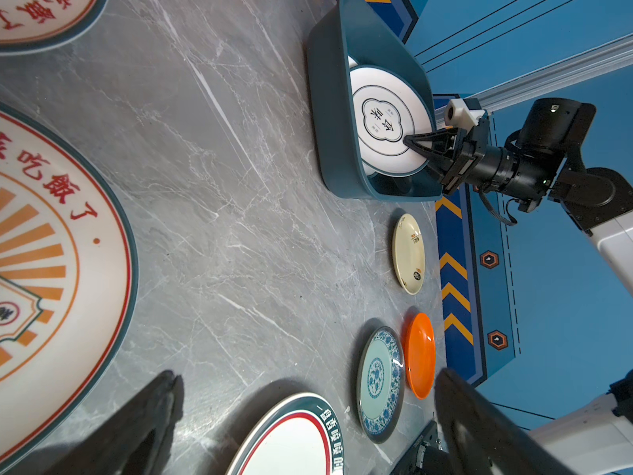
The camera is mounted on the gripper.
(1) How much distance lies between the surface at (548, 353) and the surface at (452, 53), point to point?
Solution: roughly 0.701 metres
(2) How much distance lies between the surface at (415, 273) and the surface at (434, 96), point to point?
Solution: roughly 0.507 metres
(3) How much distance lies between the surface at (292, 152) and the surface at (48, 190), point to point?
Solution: roughly 0.228 metres
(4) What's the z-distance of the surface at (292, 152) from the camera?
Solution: Estimated at 0.324 metres.
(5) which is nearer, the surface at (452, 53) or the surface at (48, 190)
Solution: Looks like the surface at (48, 190).
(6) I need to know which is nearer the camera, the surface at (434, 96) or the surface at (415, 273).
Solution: The closer one is the surface at (415, 273).
